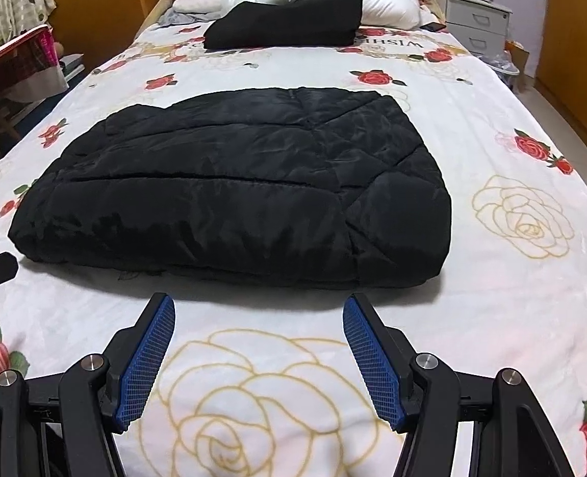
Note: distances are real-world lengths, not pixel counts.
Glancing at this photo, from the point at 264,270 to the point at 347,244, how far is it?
0.07m

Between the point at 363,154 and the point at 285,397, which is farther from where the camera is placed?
the point at 363,154

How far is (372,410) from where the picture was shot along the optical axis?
0.19 metres

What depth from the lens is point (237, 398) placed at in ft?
0.65

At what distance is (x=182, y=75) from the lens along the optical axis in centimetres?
76.1

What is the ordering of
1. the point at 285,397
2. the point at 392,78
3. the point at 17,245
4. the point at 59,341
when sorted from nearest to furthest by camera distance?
the point at 285,397 < the point at 59,341 < the point at 17,245 < the point at 392,78

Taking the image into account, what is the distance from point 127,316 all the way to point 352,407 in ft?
0.68

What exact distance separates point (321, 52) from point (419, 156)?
0.69 meters

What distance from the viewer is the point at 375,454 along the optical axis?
6.73 inches

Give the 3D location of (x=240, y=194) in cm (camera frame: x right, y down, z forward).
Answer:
(-4.1, -3.4, 24.3)

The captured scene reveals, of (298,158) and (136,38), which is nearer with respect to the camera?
(298,158)

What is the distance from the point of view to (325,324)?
252 mm

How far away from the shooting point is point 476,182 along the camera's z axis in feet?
1.35

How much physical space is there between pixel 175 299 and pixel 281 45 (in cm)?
90.4

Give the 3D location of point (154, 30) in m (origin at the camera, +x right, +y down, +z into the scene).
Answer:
(-0.667, -1.037, 1.192)

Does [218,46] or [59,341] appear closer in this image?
[59,341]

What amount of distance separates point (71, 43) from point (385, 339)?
209.8 cm

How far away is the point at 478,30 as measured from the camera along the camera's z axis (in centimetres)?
110.6

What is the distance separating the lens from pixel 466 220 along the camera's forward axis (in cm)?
35.4

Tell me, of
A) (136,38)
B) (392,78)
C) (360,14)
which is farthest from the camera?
(136,38)

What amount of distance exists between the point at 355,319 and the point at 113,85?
1048 mm

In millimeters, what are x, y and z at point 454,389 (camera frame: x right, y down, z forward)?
(43, 40, 68)

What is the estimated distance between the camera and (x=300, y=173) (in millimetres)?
255
